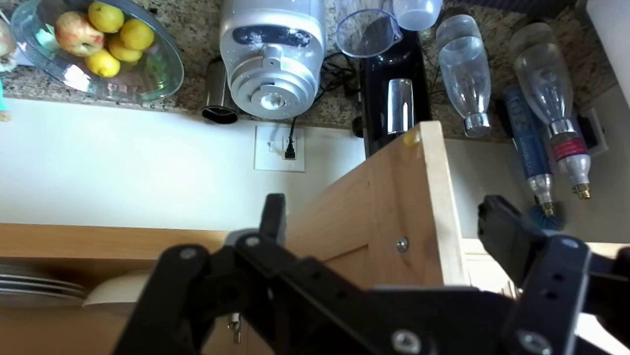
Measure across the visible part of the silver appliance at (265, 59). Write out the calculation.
Real size ≈ 18.9 cm
Edges: (223, 59), (323, 59)
Size in pixels = 323 - 223 = 100 px
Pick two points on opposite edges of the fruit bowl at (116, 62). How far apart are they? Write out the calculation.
Real size ≈ 29.9 cm
Edges: (21, 51), (178, 51)
Size in pixels = 178 - 21 = 157 px
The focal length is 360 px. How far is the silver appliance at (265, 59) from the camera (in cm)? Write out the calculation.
Depth = focal length · real size / size in pixels = 360 · 18.9 / 100 = 68.0 cm
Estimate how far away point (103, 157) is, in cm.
81.8
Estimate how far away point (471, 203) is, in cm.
97.5
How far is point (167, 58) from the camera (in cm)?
72.6
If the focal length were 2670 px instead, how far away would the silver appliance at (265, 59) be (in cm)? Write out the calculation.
Depth = focal length · real size / size in pixels = 2670 · 18.9 / 100 = 504.6 cm
